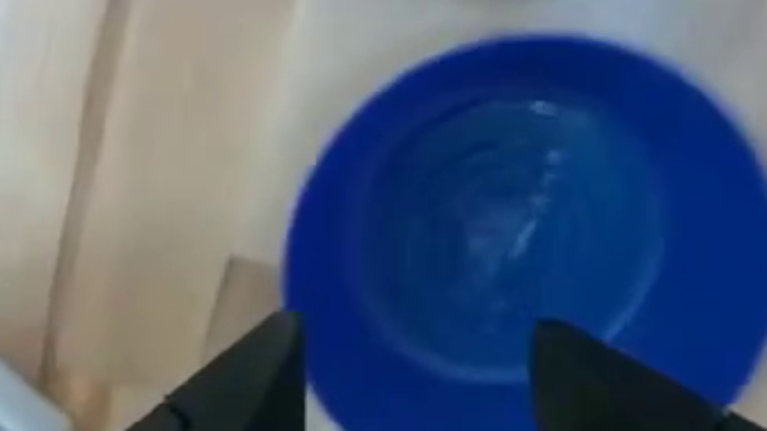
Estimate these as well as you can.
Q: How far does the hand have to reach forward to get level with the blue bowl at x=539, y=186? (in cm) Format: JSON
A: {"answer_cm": 10.4}
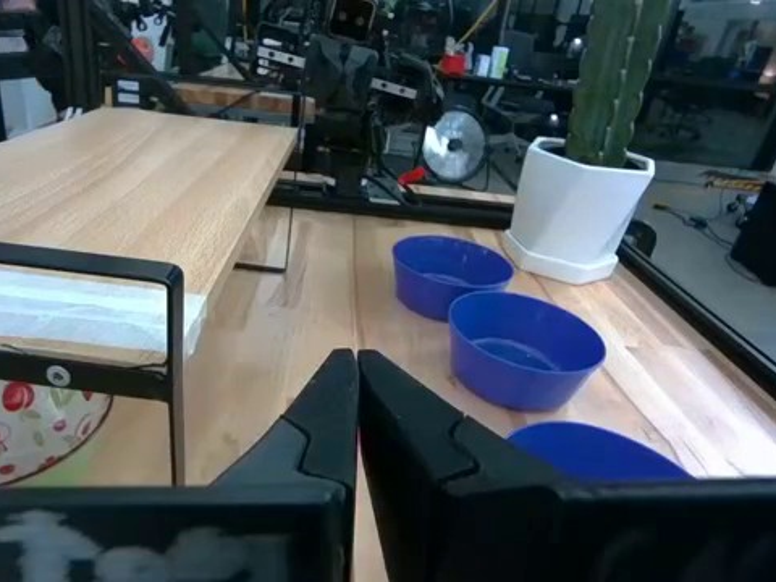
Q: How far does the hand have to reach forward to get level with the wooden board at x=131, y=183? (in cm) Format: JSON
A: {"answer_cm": 21.6}
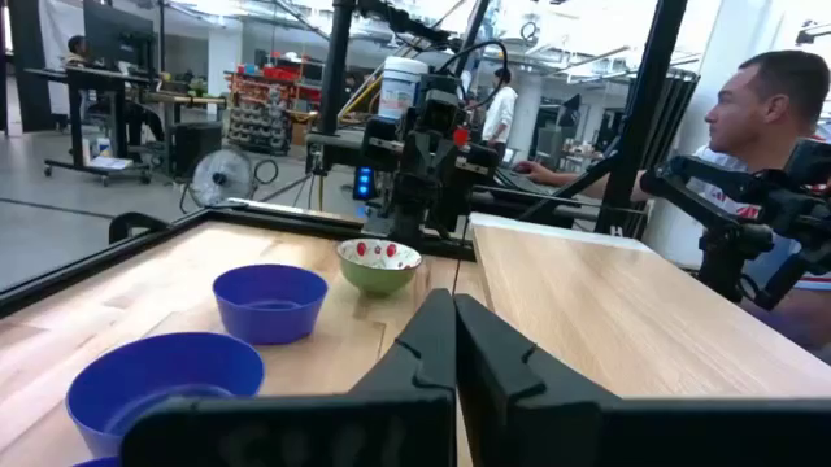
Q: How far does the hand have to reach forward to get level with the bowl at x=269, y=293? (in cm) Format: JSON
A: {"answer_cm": 27.7}
